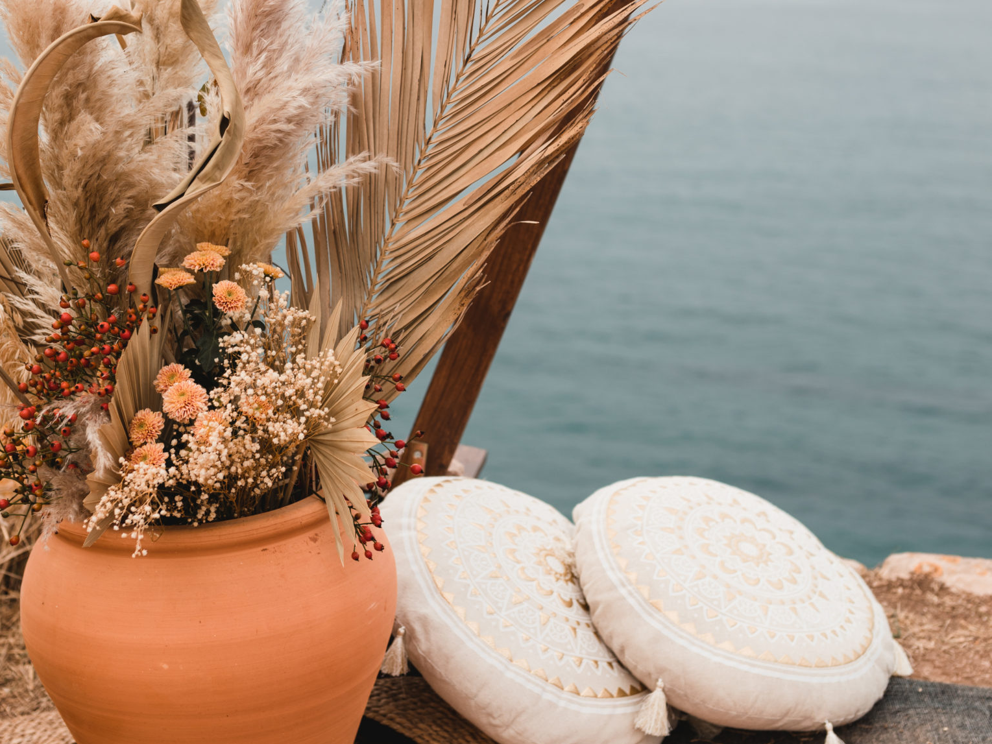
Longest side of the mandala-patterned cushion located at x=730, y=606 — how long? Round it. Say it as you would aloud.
Forty-six centimetres

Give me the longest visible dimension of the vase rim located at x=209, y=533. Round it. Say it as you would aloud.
Twenty-six centimetres

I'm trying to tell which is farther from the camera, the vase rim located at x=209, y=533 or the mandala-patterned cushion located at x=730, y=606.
The mandala-patterned cushion

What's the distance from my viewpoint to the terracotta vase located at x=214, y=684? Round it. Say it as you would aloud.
One hundred twenty-seven centimetres

